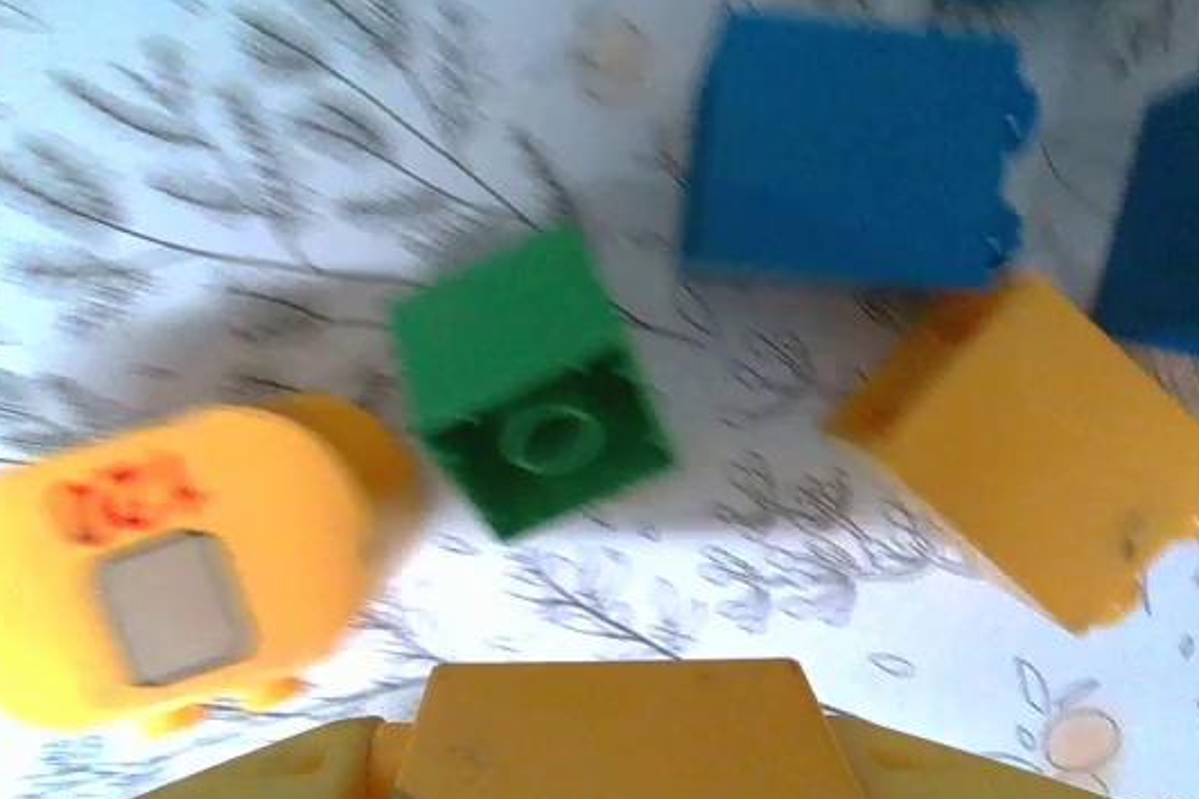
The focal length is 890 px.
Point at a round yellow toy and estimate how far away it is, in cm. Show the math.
Location: (150, 567)
Endpoints: (146, 427), (211, 695)
Span in the image = √((211 − 146)² + (695 − 427)²) = 276 px
Real span ≈ 3.8 cm
Depth = focal length × real span ÷ span in the image = 890 × 3.8 ÷ 276 = 12.3 cm
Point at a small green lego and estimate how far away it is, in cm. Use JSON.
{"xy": [531, 380], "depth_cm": 11.5}
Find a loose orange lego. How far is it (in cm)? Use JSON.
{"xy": [1035, 448], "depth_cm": 11.5}
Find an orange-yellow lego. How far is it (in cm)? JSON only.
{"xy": [624, 793], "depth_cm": 7.1}
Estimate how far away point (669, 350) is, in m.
0.15
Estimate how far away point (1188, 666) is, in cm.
14.9
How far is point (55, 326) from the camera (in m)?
0.15
